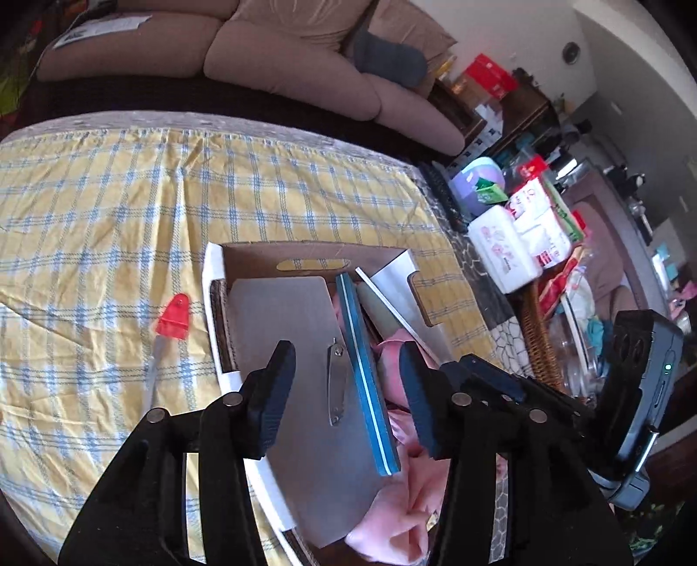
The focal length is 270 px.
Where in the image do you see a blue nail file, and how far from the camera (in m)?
(368,379), 0.171 m

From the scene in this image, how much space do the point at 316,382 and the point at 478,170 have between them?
59.8 centimetres

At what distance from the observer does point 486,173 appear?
532mm

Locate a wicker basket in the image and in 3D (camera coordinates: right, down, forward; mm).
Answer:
[540,340], at (348, 106, 381)

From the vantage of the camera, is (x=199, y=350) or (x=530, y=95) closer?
(x=199, y=350)

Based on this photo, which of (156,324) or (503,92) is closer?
(156,324)

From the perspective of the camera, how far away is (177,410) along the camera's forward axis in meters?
0.139

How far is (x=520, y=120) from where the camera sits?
1.582 meters

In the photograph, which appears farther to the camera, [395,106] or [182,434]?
[395,106]

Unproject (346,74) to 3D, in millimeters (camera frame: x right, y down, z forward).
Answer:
(2, -735, 752)

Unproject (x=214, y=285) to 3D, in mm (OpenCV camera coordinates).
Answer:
(-78, 3, 146)

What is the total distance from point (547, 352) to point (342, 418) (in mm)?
407

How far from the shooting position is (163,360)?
15.0 centimetres

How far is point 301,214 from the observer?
289 mm

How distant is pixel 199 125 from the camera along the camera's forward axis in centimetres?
27.1

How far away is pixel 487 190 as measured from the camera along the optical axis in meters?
0.534

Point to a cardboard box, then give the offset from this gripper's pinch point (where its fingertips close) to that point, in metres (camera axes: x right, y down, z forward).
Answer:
(314,255), offset (-0.025, -0.055, 0.076)

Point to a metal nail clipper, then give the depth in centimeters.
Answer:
[336, 383], 16.5 centimeters

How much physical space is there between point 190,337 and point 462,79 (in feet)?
7.204

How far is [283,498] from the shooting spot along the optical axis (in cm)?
10.0

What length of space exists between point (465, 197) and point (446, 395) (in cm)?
60.3
